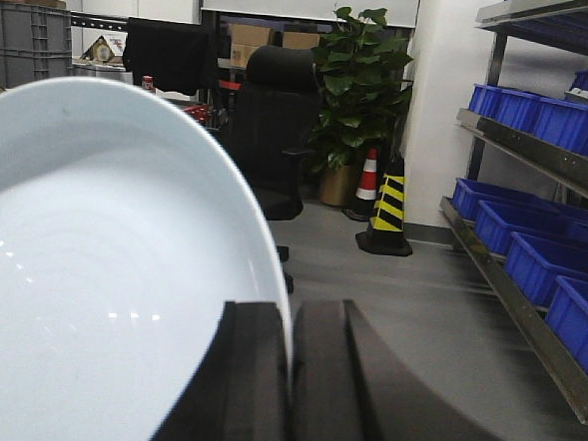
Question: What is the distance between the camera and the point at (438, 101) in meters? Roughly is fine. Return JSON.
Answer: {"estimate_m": 2.8}

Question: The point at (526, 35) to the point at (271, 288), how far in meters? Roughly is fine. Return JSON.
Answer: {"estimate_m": 2.6}

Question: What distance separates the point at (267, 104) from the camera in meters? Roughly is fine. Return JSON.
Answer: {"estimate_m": 2.4}

